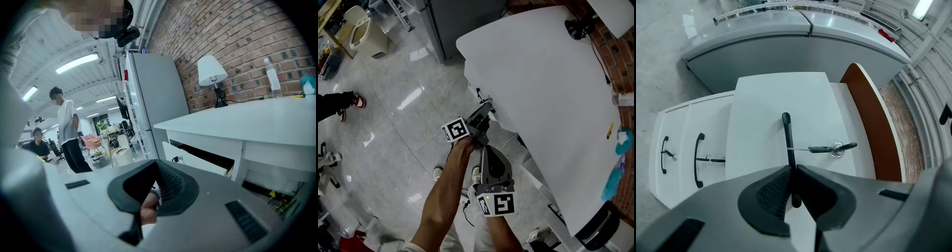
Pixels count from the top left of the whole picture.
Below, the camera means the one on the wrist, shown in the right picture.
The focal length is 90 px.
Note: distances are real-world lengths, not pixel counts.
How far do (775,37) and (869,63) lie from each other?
1.858ft

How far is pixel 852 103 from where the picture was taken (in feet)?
0.63

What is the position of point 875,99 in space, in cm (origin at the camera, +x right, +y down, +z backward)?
(15.0, -4.7, -13.6)

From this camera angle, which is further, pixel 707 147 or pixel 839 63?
pixel 839 63

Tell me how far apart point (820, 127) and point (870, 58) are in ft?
2.07

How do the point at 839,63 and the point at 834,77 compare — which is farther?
the point at 834,77

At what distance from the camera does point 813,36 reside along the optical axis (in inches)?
11.69

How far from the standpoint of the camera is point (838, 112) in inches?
5.39

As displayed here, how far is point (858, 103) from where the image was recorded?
0.18 m

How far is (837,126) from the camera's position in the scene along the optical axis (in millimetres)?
137

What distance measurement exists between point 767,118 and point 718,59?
0.49 m

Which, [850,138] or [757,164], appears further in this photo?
[850,138]

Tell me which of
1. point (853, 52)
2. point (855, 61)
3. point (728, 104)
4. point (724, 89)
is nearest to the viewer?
point (728, 104)

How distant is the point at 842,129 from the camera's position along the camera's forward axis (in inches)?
5.33

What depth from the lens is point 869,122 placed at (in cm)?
15.8

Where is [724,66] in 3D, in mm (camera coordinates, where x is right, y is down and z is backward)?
(-365, -305, -364)

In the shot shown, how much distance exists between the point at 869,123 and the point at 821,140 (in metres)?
0.12

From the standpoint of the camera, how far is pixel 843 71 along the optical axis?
0.49 m

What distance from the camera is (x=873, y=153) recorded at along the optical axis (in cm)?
15.2

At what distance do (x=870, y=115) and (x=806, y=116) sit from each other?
5.30 inches

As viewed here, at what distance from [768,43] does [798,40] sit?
13.4 centimetres

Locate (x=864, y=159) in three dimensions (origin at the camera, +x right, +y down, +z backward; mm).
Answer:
(136, 66, -153)

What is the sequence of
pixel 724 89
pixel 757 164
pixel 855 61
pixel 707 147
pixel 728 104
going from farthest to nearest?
pixel 724 89, pixel 855 61, pixel 728 104, pixel 707 147, pixel 757 164
